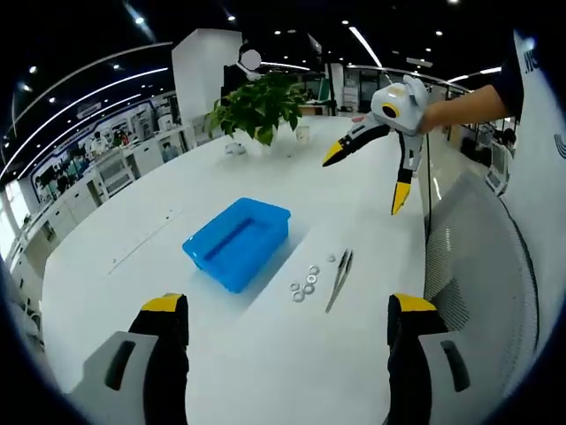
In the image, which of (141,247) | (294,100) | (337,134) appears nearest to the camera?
(141,247)

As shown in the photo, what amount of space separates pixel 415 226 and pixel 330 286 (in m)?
0.240

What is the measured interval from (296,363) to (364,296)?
0.134 metres

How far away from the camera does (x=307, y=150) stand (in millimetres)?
734

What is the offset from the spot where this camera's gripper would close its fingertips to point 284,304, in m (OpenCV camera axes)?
(-0.006, 0.071, 0.125)

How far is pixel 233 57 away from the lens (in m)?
2.448

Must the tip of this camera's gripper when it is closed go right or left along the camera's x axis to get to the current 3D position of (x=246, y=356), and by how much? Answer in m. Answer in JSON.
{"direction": "left", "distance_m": 0.054}

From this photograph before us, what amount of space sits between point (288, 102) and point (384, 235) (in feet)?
1.702

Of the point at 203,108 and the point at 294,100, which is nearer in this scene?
the point at 294,100

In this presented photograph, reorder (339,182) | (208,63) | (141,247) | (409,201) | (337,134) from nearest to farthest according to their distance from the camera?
(141,247) < (409,201) < (339,182) < (337,134) < (208,63)

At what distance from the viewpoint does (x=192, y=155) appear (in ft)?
2.892

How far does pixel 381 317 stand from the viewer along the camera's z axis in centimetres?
20.2

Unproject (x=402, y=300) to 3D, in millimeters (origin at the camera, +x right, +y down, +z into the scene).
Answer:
(68, 51, 84)

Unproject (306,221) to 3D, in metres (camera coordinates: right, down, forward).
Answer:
(0.042, 0.019, 0.382)

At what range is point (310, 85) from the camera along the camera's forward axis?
199.22 inches

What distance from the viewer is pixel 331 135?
94.0 centimetres

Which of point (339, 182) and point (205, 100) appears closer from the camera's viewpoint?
point (339, 182)

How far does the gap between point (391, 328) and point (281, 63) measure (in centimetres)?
633.6

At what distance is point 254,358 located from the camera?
0.580 ft

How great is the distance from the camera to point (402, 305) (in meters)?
0.080

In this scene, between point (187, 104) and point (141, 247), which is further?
point (187, 104)

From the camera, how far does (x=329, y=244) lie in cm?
32.4

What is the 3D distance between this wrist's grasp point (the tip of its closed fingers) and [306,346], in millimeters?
131

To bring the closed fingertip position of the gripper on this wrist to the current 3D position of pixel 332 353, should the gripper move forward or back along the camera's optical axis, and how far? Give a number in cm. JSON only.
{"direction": "forward", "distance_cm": 5.9}

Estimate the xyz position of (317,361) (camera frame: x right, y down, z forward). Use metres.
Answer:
(0.037, 0.179, 0.169)

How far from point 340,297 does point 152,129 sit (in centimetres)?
357.3

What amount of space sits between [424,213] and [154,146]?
2.821 meters
